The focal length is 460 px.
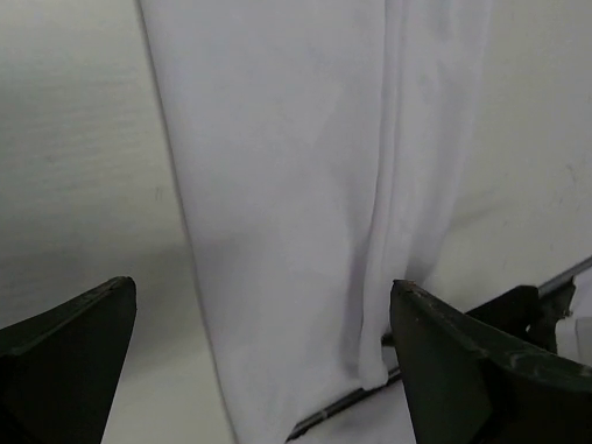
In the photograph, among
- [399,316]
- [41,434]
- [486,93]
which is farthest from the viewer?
[486,93]

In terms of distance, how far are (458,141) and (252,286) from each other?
182 mm

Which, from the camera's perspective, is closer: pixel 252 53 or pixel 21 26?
pixel 21 26

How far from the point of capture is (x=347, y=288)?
31.3 centimetres

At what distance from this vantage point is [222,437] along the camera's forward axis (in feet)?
0.95

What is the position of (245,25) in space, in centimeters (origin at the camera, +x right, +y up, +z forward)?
(-2.2, 8.7, 20.3)

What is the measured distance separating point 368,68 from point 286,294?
0.454 feet

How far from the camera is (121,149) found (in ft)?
0.62

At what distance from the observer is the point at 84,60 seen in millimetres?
169

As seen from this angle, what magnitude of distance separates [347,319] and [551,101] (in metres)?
0.25

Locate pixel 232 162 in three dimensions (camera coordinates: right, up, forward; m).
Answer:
(-0.031, 0.029, 0.223)

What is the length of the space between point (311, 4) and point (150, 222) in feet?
0.42

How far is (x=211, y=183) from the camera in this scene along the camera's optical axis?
22.0 cm

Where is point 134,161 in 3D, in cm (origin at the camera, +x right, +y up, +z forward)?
(-6.9, 2.6, 19.4)

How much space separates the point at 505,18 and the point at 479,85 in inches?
1.76

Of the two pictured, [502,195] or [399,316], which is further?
[502,195]

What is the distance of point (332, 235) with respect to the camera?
0.935ft

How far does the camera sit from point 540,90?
0.37 m

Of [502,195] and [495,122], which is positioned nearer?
[495,122]

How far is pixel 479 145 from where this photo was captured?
347 millimetres

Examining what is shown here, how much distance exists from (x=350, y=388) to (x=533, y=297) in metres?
0.16

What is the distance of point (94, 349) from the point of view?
0.12 meters

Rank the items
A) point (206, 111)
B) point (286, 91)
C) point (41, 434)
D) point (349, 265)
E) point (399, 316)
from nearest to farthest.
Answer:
point (41, 434) → point (399, 316) → point (206, 111) → point (286, 91) → point (349, 265)
